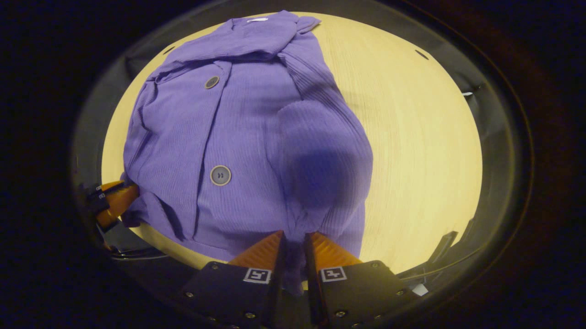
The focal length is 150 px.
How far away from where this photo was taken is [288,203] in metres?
0.12

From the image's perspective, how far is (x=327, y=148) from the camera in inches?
4.11

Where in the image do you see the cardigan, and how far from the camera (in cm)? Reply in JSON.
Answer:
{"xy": [238, 128], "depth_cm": 12.1}

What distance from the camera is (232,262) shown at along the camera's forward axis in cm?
7.4

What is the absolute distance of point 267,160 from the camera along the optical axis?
11.9cm

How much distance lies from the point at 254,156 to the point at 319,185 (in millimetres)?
59

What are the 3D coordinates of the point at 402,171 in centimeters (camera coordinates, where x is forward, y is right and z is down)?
(12.5, 11.5, 0.4)

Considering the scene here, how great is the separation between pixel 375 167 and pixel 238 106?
0.15 meters

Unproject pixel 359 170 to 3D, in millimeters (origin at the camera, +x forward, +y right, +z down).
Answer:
(104, 50, 2)

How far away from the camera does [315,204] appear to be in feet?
0.36

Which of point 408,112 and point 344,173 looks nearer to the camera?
point 344,173

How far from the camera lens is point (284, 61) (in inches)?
4.60

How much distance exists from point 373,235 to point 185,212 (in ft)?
0.64

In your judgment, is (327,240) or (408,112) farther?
(408,112)

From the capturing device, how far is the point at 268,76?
0.12 metres

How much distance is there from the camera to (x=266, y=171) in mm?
118

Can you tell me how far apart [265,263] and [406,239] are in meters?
0.17
